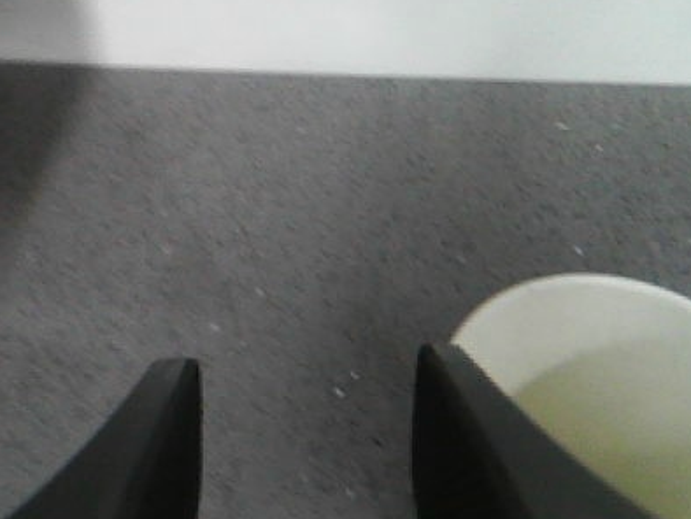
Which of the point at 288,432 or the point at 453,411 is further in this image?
the point at 288,432

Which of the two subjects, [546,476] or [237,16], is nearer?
[546,476]

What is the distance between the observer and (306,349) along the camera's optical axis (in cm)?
41.4

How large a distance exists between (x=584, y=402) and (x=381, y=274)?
163 millimetres

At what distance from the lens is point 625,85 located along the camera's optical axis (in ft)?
1.567

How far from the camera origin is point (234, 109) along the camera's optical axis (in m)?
0.518

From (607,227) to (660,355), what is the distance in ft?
0.603

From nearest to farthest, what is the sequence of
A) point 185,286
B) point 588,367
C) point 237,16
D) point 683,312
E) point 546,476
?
point 546,476
point 683,312
point 588,367
point 185,286
point 237,16

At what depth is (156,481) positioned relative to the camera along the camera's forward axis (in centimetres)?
9.0

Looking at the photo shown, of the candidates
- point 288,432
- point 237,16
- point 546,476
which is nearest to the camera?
point 546,476

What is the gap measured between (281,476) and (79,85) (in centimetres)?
30.1

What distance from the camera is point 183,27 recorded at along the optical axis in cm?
50.4

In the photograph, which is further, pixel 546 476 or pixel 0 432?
pixel 0 432

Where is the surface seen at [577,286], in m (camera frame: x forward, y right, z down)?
(0.270, 0.071, 0.008)

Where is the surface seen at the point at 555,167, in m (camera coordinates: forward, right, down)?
(0.466, 0.112, -0.050)

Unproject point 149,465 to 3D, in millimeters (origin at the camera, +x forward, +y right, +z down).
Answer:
(88, -20, 21)

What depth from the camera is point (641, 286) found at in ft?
0.862

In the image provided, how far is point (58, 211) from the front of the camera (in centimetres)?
48.3

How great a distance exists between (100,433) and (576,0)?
1.307 feet

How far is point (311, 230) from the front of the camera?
0.457 m

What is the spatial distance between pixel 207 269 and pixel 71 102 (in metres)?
0.172

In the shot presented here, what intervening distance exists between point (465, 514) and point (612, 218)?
14.51 inches

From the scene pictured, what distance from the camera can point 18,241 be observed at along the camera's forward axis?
473 millimetres
